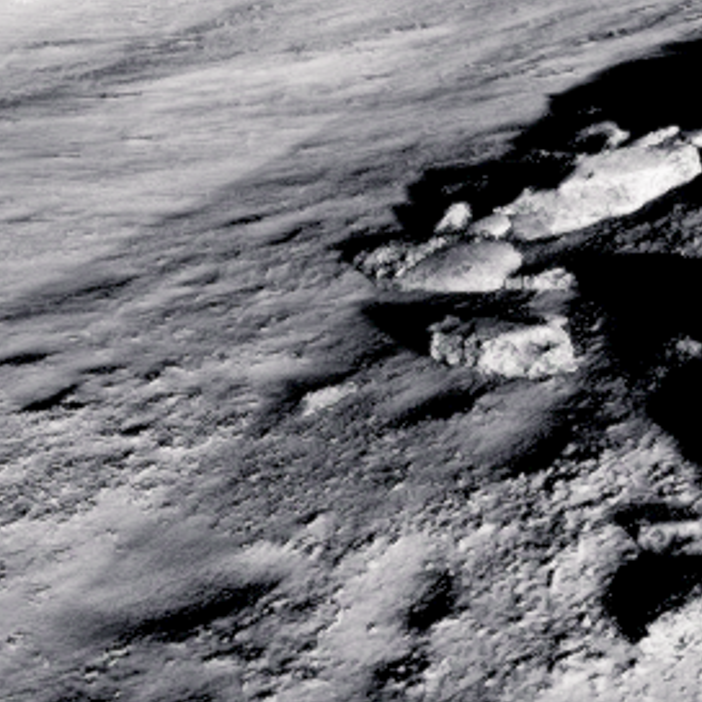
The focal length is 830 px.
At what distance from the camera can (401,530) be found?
16.0 ft

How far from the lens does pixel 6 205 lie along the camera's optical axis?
1260 centimetres

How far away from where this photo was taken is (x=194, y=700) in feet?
13.2

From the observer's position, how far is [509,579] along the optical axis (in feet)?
14.6

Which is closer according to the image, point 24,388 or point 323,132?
point 24,388

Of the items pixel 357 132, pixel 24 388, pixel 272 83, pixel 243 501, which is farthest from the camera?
pixel 272 83

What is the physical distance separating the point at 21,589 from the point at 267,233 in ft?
21.1

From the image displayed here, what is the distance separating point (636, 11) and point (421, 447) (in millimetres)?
15725

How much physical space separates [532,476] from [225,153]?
1102 cm

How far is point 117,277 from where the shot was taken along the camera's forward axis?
9.86 metres

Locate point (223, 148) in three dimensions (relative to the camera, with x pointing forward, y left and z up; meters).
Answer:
(15.16, 2.21, 3.28)

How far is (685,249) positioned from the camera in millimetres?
7713

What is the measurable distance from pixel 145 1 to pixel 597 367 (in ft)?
89.7

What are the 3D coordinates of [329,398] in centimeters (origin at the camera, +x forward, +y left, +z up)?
(667, 18, -42)

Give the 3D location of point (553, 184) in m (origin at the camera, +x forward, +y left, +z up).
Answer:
(8.96, -2.02, 1.57)

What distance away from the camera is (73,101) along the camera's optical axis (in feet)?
63.6

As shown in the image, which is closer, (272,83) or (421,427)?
(421,427)

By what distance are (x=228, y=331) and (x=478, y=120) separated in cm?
795

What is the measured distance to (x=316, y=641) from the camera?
4318 millimetres

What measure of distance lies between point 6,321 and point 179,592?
5146 millimetres

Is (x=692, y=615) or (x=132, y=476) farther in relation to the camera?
(x=132, y=476)

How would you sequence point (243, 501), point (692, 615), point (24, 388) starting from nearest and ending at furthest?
point (692, 615)
point (243, 501)
point (24, 388)

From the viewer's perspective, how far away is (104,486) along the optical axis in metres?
5.92
